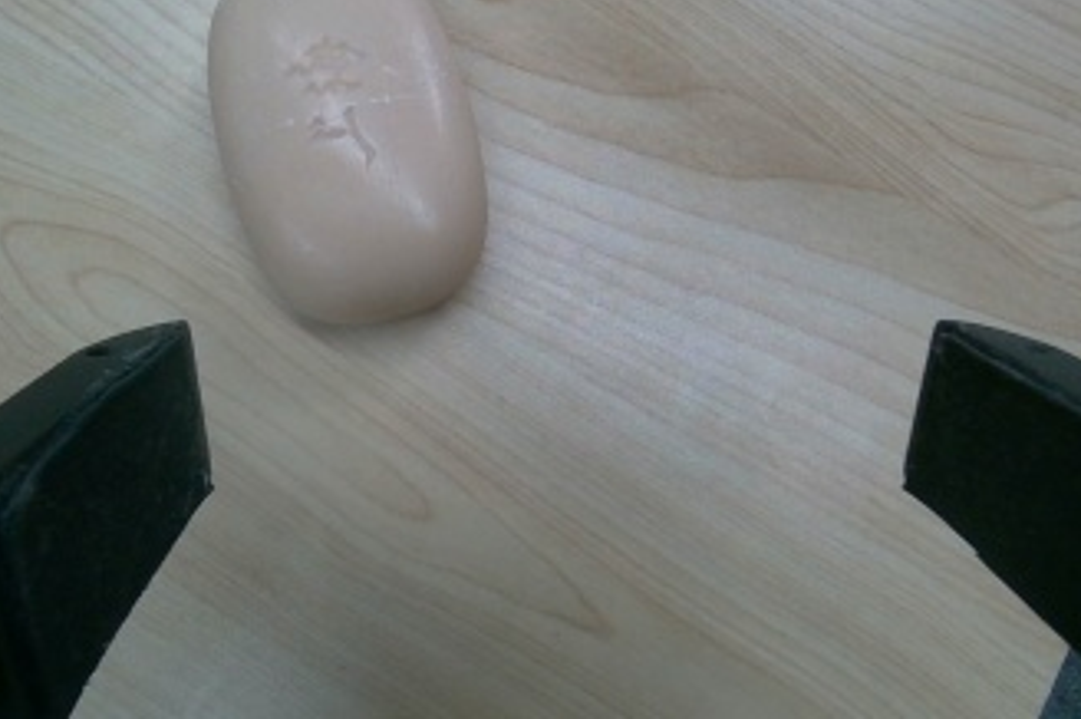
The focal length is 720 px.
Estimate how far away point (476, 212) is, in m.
0.16
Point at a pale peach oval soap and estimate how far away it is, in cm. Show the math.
Position in the image: (341, 100)
Edges: (227, 164), (466, 104)
Size in the image = √((466 − 227)² + (164 − 104)²) = 246 px
Actual size ≈ 5.5 cm
Distance from the camera = focal length × actual size ÷ size in the image = 720 × 5.5 ÷ 246 = 16.1 cm
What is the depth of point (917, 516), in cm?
17.5
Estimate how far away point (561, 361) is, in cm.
17.6
